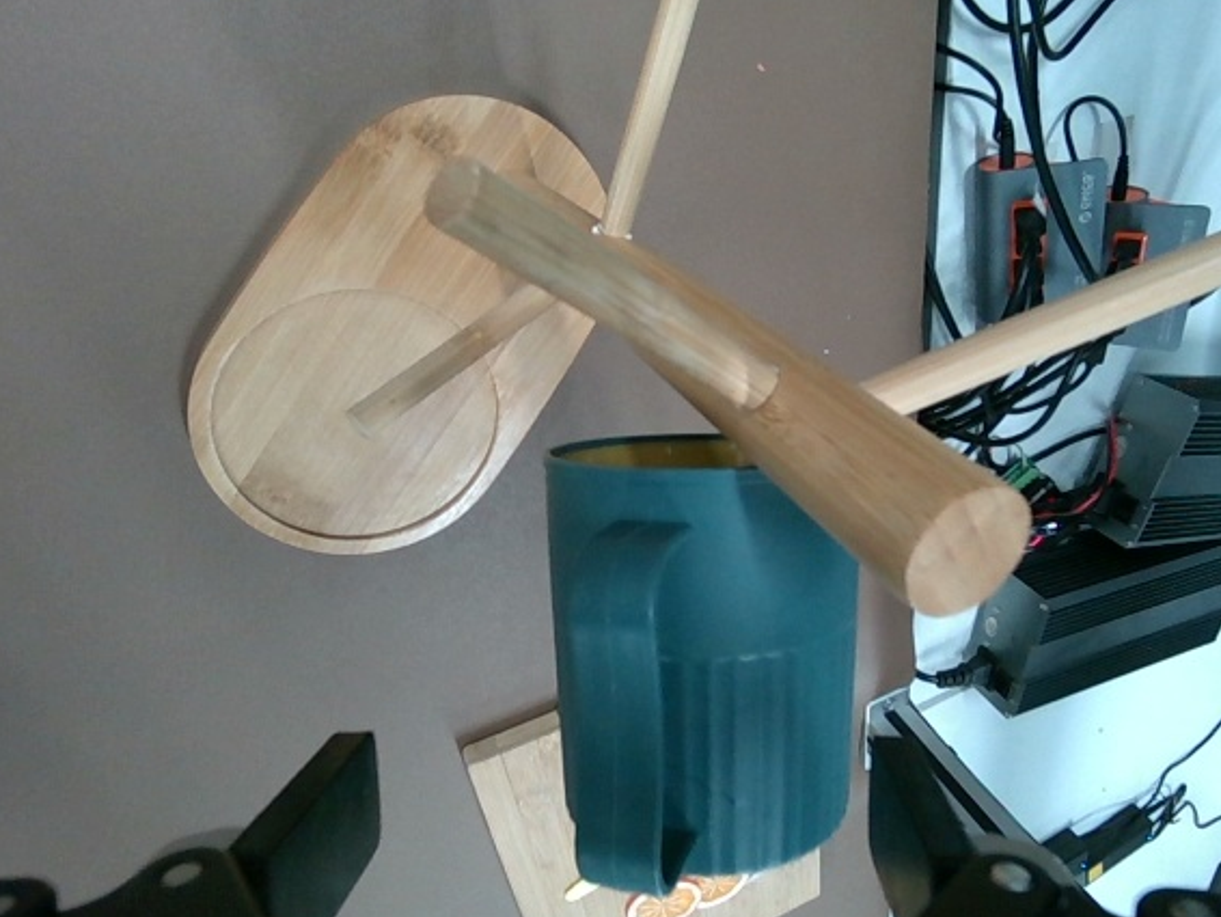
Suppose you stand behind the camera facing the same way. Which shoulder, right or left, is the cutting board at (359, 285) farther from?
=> right
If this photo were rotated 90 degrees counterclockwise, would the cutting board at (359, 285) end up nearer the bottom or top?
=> bottom
